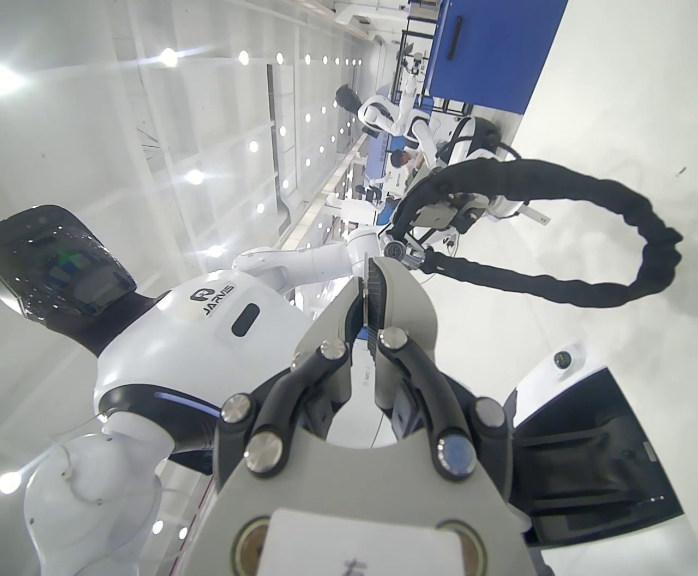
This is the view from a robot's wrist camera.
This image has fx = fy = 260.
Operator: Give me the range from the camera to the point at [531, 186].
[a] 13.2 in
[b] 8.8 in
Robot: b
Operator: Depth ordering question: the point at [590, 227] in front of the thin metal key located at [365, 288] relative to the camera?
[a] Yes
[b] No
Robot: b
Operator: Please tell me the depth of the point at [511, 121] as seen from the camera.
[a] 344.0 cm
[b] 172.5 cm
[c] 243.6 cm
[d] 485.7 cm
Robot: c
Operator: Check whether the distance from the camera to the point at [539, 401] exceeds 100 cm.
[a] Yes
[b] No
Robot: b
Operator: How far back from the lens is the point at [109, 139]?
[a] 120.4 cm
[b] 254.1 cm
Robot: b
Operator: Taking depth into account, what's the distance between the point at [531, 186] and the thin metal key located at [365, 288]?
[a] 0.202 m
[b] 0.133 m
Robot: a
